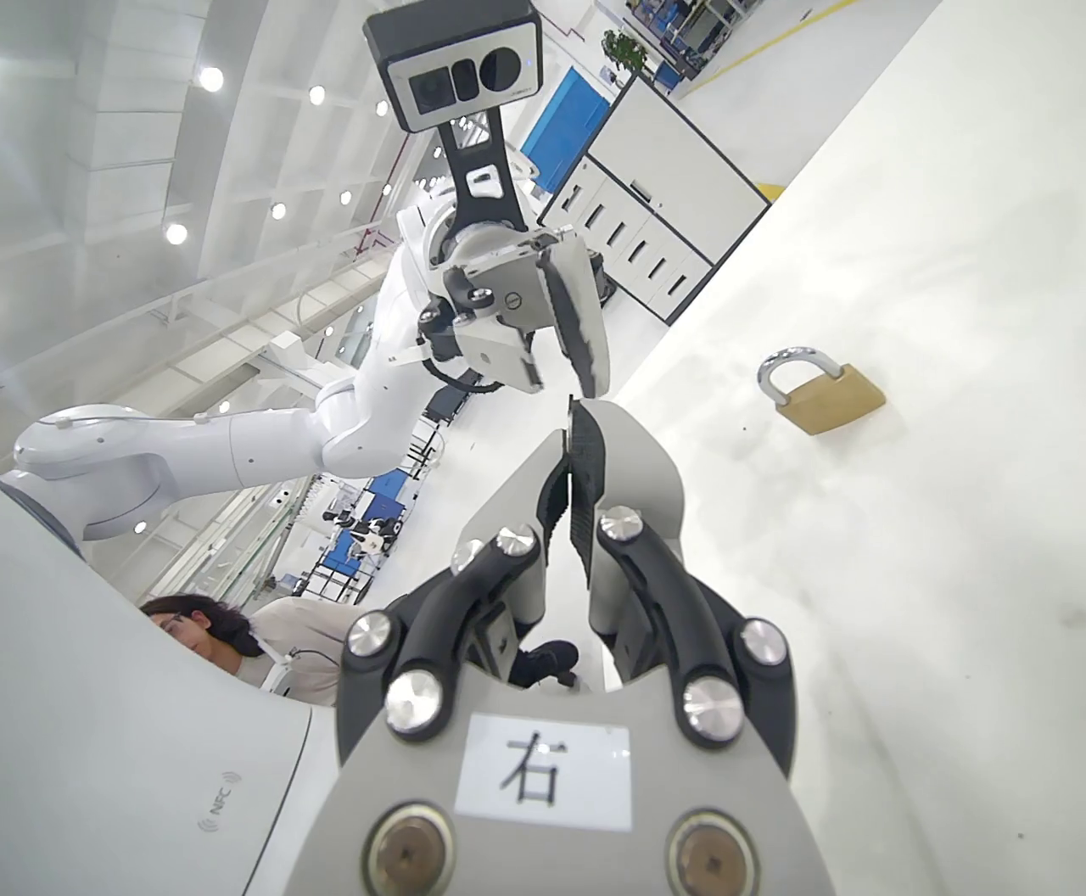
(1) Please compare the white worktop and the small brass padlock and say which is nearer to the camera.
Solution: white worktop
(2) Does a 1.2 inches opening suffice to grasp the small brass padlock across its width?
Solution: No
